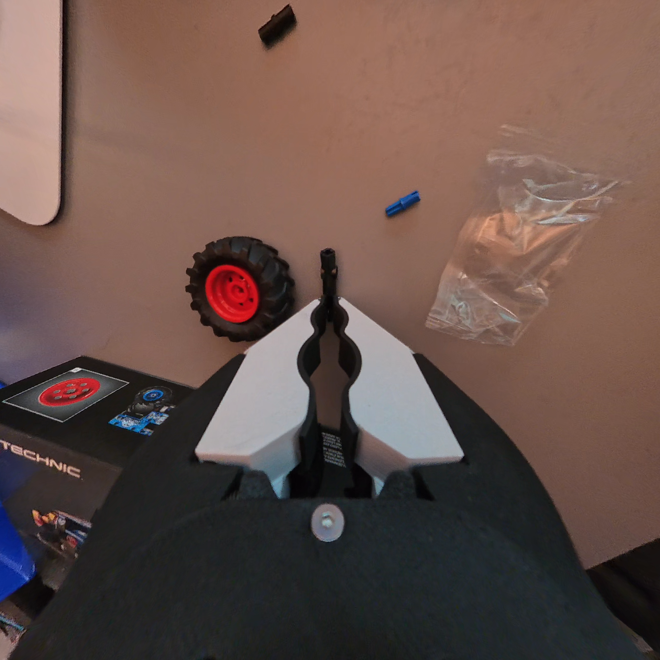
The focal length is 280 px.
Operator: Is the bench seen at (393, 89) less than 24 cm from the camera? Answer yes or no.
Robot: Yes
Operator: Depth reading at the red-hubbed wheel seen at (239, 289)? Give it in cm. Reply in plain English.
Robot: Approximately 15.3 cm.
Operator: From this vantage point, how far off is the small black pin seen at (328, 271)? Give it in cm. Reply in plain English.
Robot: Roughly 14.0 cm.
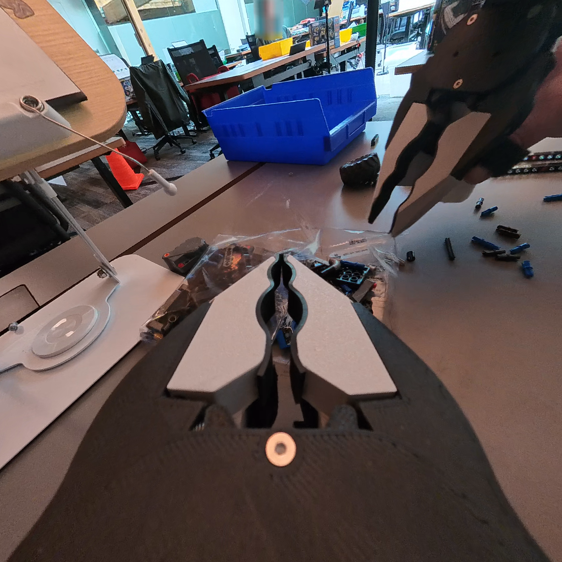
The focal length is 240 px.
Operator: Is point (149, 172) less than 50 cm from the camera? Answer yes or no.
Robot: Yes
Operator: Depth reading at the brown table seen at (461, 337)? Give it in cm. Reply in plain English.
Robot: Approximately 17.5 cm.
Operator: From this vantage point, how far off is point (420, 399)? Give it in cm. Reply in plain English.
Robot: Roughly 6.1 cm.
